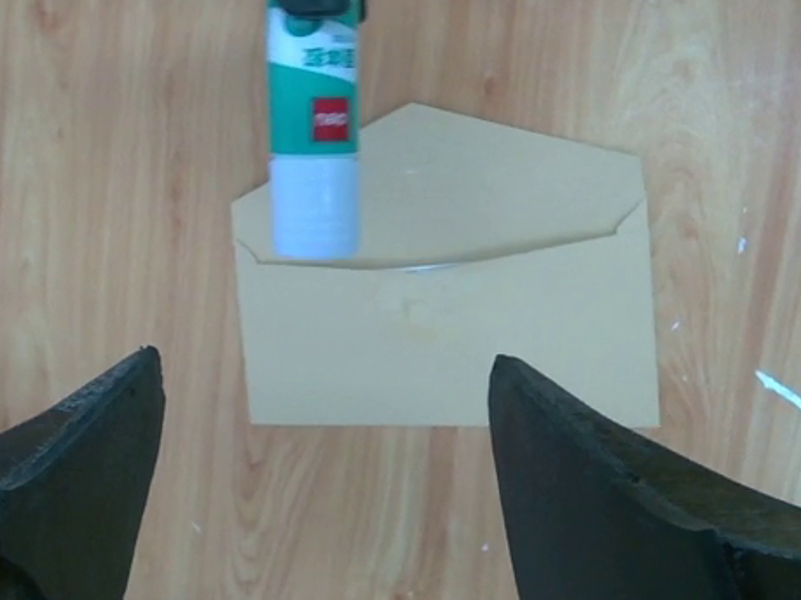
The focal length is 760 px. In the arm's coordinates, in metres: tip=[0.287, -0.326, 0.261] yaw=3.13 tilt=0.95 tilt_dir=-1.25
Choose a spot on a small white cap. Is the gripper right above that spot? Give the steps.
Small white cap: at (311, 182)
Going straight down, the gripper lands at: (531, 311)
Gap right in the picture ~ -0.006 m
Gap up in the picture ~ 0.037 m
Picture right, in the arm's axes = (cos(yaw), sin(yaw)) = (cos(3.13), sin(3.13)) = (-1.000, 0.012)
Picture up, in the arm's axes = (-sin(yaw), cos(yaw)) = (-0.012, -1.000)
Move = gap right * picture right + gap up * picture up = -0.006 * (-1.000, 0.012) + 0.037 * (-0.012, -1.000) = (0.006, -0.037) m
Target = tip + move = (0.287, -0.326) + (0.006, -0.037) = (0.293, -0.363) m
Distance to move = sqrt(0.006**2 + (-0.037)**2) = 0.037 m
Lined up (within 0.02 m)? 0.037 >= 0.02, so no
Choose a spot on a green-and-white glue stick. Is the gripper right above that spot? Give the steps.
Green-and-white glue stick: at (311, 46)
Going straight down, the gripper lands at: (531, 311)
Gap right in the picture ~ -0.005 m
Gap up in the picture ~ 0.064 m
Picture right, in the arm's axes = (cos(yaw), sin(yaw)) = (cos(3.13), sin(3.13)) = (-1.000, 0.012)
Picture up, in the arm's axes = (-sin(yaw), cos(yaw)) = (-0.012, -1.000)
Move = gap right * picture right + gap up * picture up = -0.005 * (-1.000, 0.012) + 0.064 * (-0.012, -1.000) = (0.004, -0.064) m
Target = tip + move = (0.287, -0.326) + (0.004, -0.064) = (0.291, -0.390) m
Distance to move = sqrt(0.004**2 + (-0.064)**2) = 0.064 m
Lined up (within 0.02 m)? 0.064 >= 0.02, so no
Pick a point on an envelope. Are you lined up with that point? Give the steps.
Envelope: at (496, 269)
Going straight down, the gripper lands at: (531, 311)
Gap right in the picture ~ -0.018 m
Gap up in the picture ~ 0.021 m
Picture right, in the arm's axes = (cos(yaw), sin(yaw)) = (cos(3.13), sin(3.13)) = (-1.000, 0.012)
Picture up, in the arm's axes = (-sin(yaw), cos(yaw)) = (-0.012, -1.000)
Move = gap right * picture right + gap up * picture up = -0.018 * (-1.000, 0.012) + 0.021 * (-0.012, -1.000) = (0.018, -0.021) m
Target = tip + move = (0.287, -0.326) + (0.018, -0.021) = (0.305, -0.347) m
Distance to move = sqrt(0.018**2 + (-0.021)**2) = 0.028 m
Lined up (within 0.02 m)? 0.028 >= 0.02, so no
